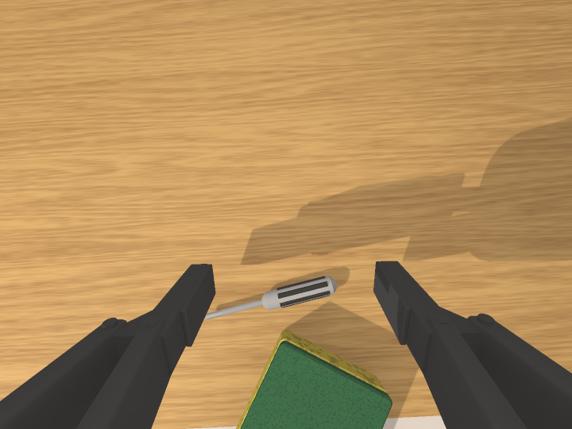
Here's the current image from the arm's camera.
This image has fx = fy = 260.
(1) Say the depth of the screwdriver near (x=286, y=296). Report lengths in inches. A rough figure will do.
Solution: Approx. 6 inches.
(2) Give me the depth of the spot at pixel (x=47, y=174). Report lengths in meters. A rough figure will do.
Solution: Approx. 0.17 meters.
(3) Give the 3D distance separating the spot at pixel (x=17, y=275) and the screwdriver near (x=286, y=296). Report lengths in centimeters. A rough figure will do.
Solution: Approx. 17 centimeters.
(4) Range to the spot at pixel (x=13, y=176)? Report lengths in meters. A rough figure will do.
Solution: Approx. 0.17 meters.
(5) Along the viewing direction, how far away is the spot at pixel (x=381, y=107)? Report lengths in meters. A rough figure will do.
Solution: Approx. 0.18 meters.
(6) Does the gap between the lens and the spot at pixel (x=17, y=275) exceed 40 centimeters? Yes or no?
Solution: No.
